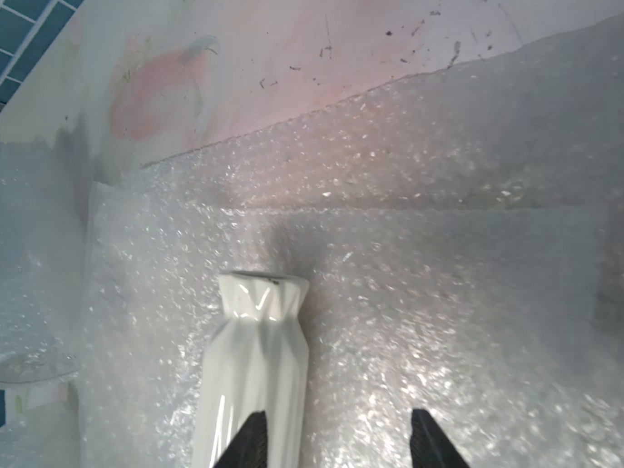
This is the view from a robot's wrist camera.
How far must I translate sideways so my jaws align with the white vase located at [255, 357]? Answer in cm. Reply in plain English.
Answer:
Something like 4.0 cm left.
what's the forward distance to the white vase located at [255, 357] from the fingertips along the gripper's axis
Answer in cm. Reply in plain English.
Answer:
5.7 cm.
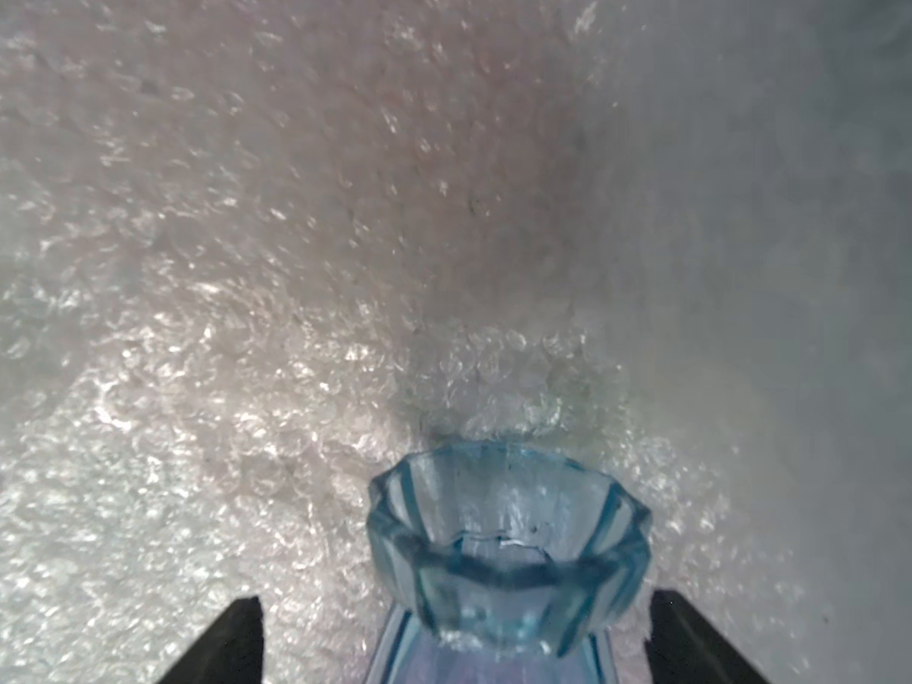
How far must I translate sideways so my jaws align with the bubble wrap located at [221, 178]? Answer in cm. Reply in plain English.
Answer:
Something like 5.1 cm left.
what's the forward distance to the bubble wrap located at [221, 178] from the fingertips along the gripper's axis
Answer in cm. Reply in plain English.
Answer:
5.3 cm.
